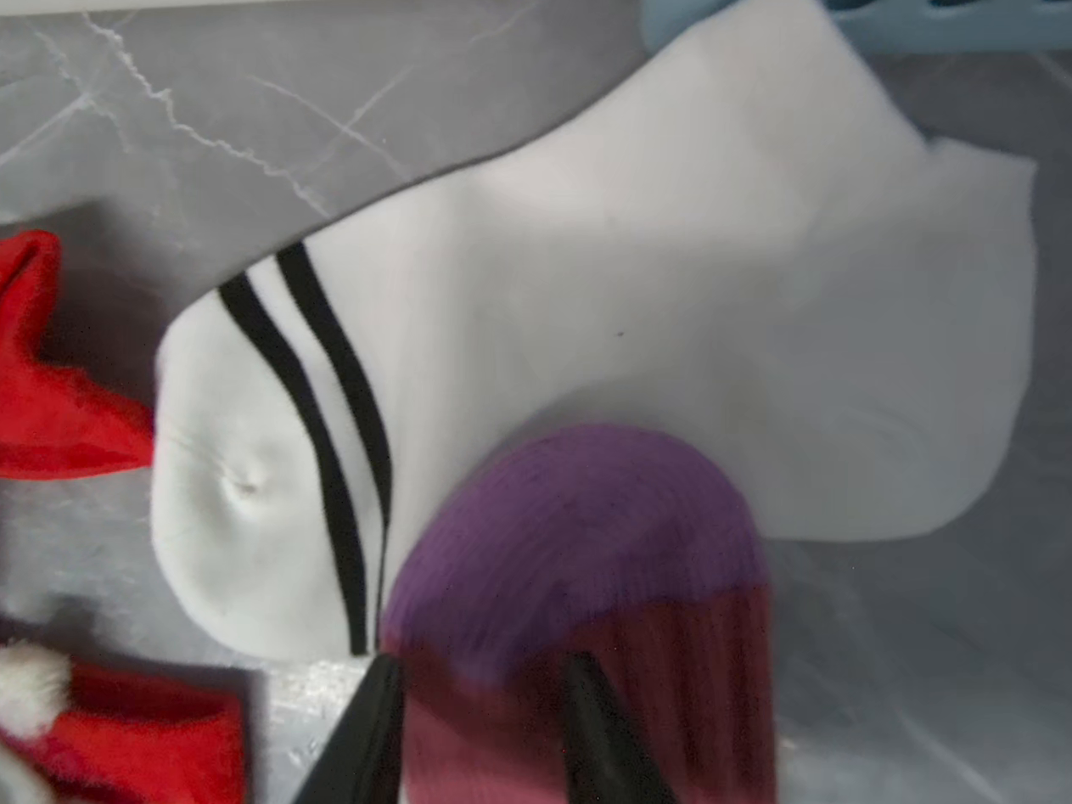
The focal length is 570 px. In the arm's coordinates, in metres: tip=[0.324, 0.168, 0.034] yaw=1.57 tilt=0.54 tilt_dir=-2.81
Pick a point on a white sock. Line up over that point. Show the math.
White sock: pixel (641, 323)
Going straight down, the gripper lands at: (475, 669)
Gap right in the picture ≈ 0.029 m
Gap up in the picture ≈ 0.058 m
Picture right, in the arm's axes = (cos(yaw), sin(yaw)) = (cos(1.57), sin(1.57)) = (0.001, 1.000)
Picture up, in the arm's axes = (-sin(yaw), cos(yaw)) = (-1.000, 0.001)
Move = gap right × picture right + gap up × picture up = 0.029 × (0.001, 1.000) + 0.058 × (-1.000, 0.001) = (-0.058, 0.029) m
New position = tip + move = (0.324, 0.168) + (-0.058, 0.029) = (0.266, 0.197) m
Length of the move = √((-0.058)² + 0.029²) = 0.065 m
Lined up to begin with (within 0.02 m)? 0.065 ≥ 0.02, so no
